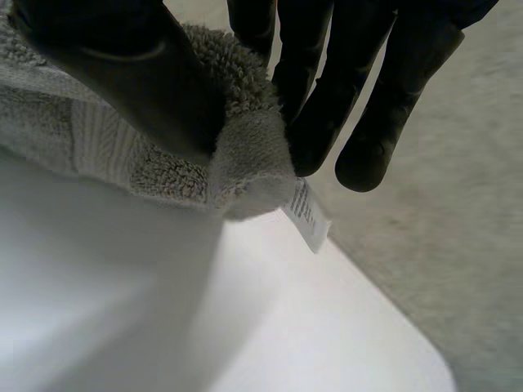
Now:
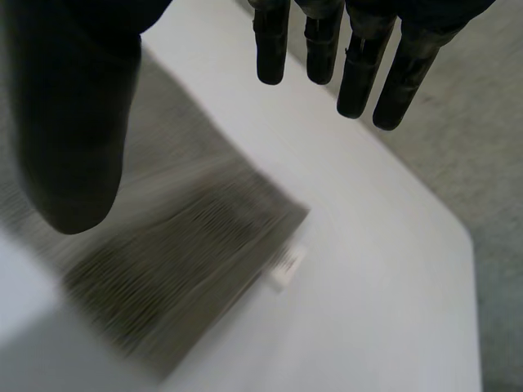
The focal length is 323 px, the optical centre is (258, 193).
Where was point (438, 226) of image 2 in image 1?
[416, 359]
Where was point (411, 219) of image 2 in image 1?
[388, 352]
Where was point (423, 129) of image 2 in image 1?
[392, 251]
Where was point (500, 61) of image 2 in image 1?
[455, 194]
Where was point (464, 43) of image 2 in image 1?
[422, 176]
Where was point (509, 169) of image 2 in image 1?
[478, 296]
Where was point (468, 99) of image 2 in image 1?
[431, 225]
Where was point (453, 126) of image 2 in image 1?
[419, 250]
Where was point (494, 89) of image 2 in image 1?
[454, 218]
